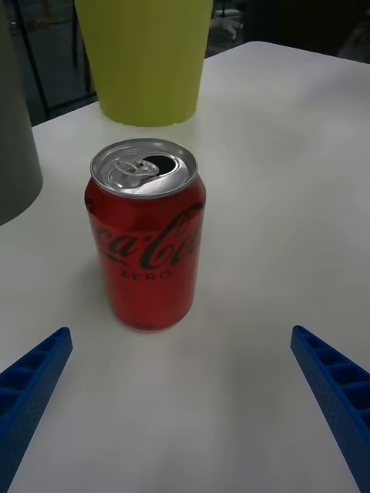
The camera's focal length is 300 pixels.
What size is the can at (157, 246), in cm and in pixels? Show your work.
True size ≈ 12.9 cm
Opposite edges: (131, 140), (176, 322)
Size in the image = √((176 - 131)² + (322 - 140)²) = 187 px
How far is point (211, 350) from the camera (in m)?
0.218
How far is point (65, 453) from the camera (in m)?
0.172
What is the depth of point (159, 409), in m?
0.190
